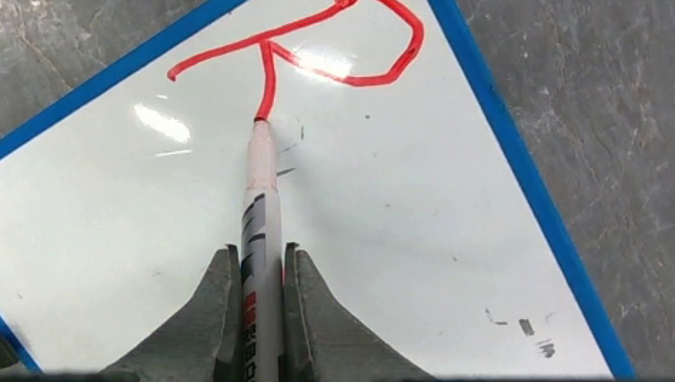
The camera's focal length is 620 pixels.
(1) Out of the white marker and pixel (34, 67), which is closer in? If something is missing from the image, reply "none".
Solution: the white marker
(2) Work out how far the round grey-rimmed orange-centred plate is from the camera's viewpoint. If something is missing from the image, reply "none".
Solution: none
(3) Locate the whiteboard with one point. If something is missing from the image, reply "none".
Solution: (102, 207)
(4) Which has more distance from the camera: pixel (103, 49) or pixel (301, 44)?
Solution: pixel (103, 49)
